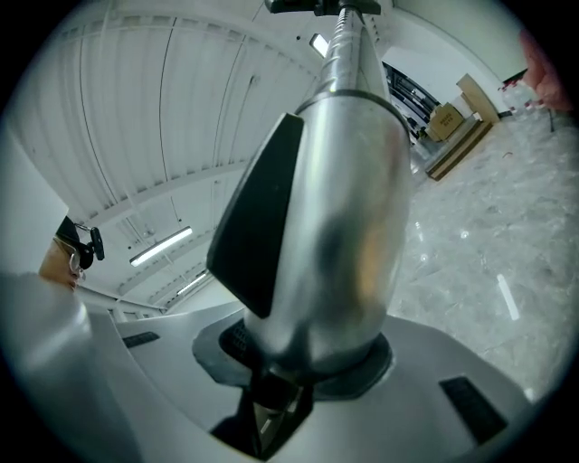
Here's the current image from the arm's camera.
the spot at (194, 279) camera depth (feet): 14
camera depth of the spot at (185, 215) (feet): 7
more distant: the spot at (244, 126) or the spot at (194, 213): spot at (194, 213)
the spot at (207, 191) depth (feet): 7
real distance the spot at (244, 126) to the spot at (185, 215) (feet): 6
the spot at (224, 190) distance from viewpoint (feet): 8
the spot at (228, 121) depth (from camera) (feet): 5
